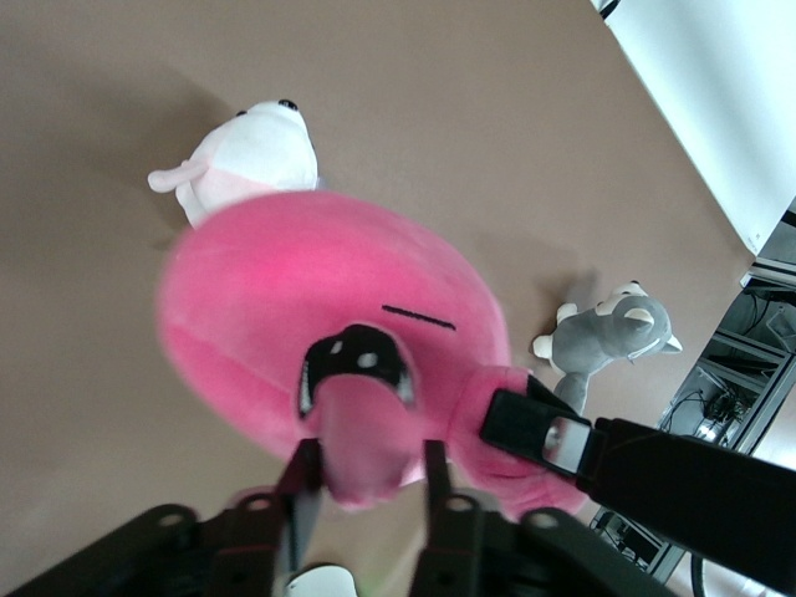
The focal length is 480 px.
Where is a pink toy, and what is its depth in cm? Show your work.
Pixel: (321, 317)
Edge pixels: (196, 230), (578, 506)
Size in pixels = √((578 − 196)² + (506 − 230)²) = 471 px
Real size ≈ 21.6 cm
Distance = focal length × real size ÷ size in pixels = 480 × 21.6 ÷ 471 = 22.0 cm
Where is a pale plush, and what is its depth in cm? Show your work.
Pixel: (628, 326)
Edge pixels: (555, 368), (661, 304)
Size in pixels = √((661 − 555)² + (368 − 304)²) = 124 px
Real size ≈ 19.1 cm
Distance = focal length × real size ÷ size in pixels = 480 × 19.1 ÷ 124 = 73.9 cm
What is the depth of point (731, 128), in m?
0.88
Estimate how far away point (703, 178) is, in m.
0.90
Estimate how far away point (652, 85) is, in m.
0.75
